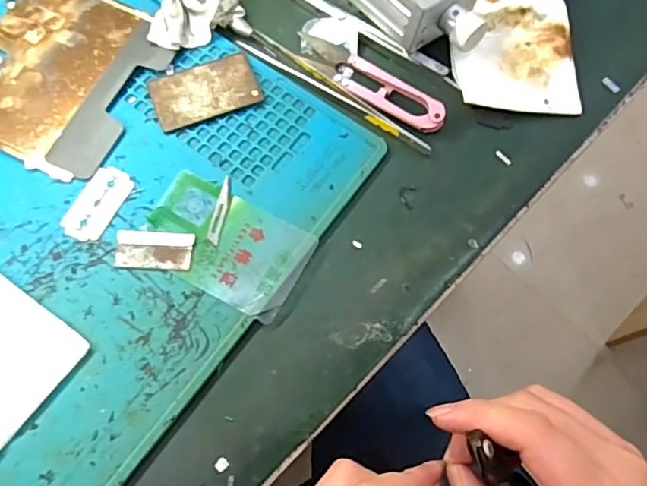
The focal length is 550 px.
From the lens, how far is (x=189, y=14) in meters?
0.34

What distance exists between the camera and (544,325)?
107.7cm

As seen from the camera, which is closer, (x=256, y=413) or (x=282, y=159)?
(x=256, y=413)

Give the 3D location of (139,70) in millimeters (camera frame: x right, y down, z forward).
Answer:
(-108, -101, 322)

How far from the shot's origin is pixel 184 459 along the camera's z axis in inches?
9.94

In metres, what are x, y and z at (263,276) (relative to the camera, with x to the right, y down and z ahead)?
(-0.031, 0.017, 0.283)

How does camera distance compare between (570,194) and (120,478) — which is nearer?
(120,478)

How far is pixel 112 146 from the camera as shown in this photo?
1.004 ft

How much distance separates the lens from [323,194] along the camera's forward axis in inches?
11.84

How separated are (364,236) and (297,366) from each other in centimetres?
7.8

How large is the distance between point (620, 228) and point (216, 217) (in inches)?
43.59

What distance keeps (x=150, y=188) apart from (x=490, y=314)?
886 mm

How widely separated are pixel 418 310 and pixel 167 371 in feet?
0.42

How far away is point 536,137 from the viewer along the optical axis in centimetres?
32.0

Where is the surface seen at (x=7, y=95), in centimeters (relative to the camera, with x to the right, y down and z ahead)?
(-18.0, -8.4, 31.2)

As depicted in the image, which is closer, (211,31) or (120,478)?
(120,478)

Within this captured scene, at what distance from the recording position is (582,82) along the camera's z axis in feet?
1.09

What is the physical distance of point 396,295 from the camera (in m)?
0.28

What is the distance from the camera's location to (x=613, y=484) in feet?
0.72

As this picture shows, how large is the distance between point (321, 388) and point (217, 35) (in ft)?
0.72

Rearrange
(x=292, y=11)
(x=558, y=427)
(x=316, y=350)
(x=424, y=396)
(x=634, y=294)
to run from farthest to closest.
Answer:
(x=634, y=294), (x=424, y=396), (x=292, y=11), (x=316, y=350), (x=558, y=427)

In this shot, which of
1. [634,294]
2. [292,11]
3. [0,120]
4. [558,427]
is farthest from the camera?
[634,294]

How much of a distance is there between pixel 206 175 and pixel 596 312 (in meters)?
1.02
